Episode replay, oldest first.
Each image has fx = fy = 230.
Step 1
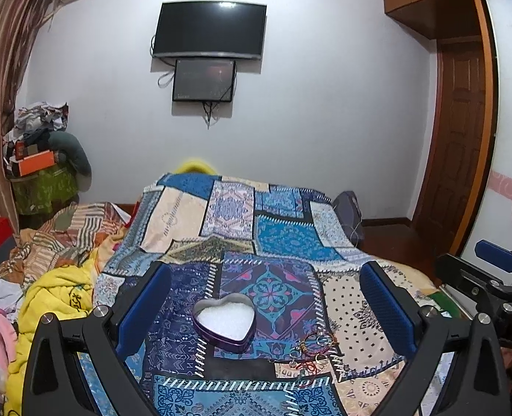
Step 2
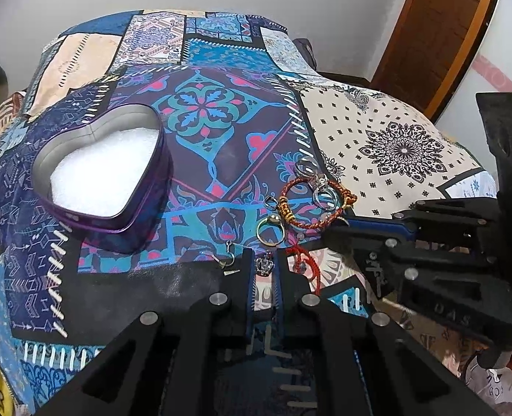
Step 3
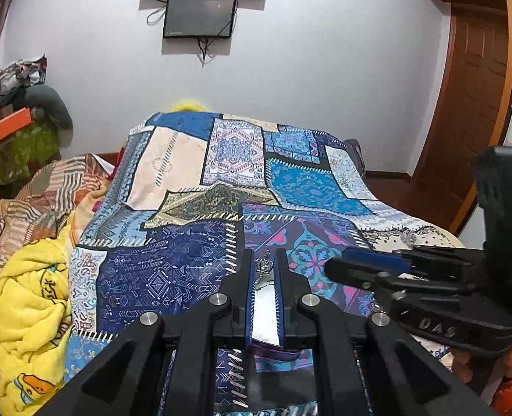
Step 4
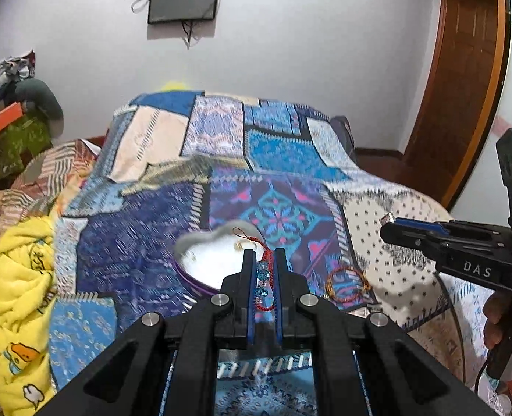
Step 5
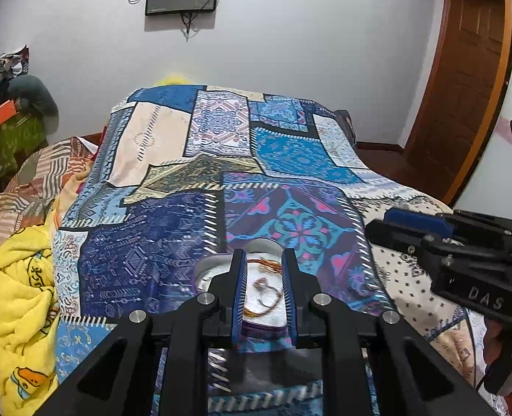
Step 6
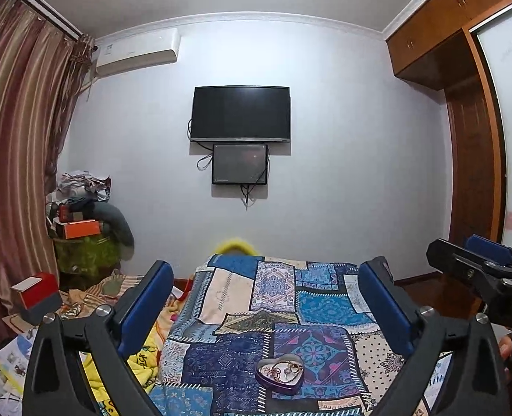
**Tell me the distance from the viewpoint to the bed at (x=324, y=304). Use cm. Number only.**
79.9

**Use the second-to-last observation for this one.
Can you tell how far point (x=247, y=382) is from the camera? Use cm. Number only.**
15.2

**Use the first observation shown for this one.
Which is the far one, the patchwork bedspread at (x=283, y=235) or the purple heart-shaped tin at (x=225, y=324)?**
patchwork bedspread

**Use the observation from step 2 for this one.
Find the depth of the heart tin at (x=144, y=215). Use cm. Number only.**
11.0

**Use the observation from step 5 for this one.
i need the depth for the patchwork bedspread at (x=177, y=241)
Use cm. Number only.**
25.3

